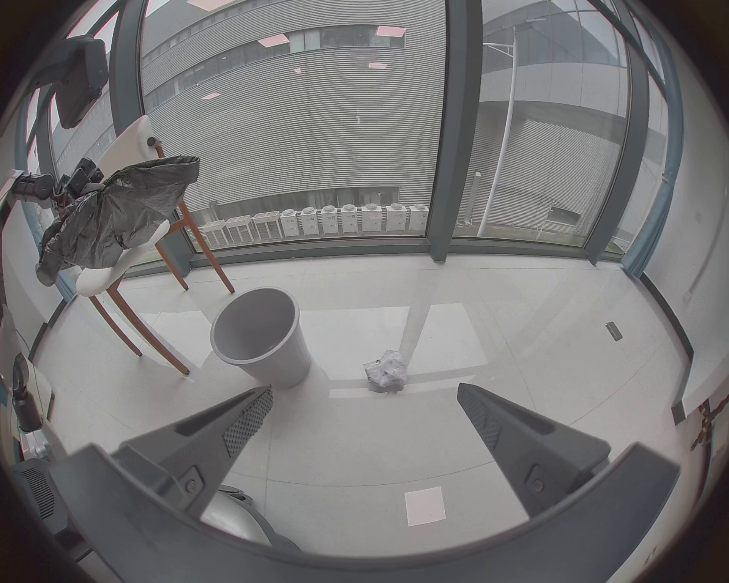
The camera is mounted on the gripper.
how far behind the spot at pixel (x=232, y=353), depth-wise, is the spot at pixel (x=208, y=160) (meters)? 0.219 m behind.
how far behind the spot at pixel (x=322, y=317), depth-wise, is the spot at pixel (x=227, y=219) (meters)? 0.158 m behind.
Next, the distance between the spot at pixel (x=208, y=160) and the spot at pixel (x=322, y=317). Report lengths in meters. Approximately 0.933 m.
